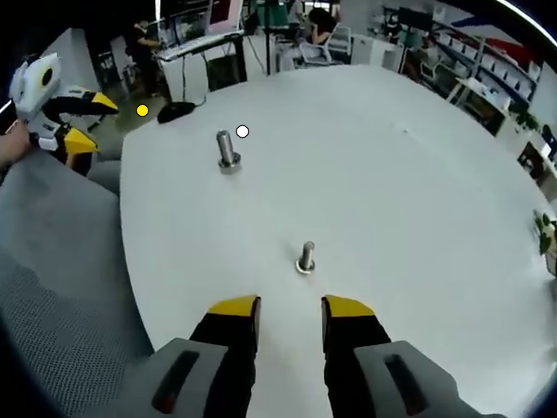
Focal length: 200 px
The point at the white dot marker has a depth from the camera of 36.8 cm.
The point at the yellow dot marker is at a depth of 246.9 cm.
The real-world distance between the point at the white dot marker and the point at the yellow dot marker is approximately 338.5 cm.
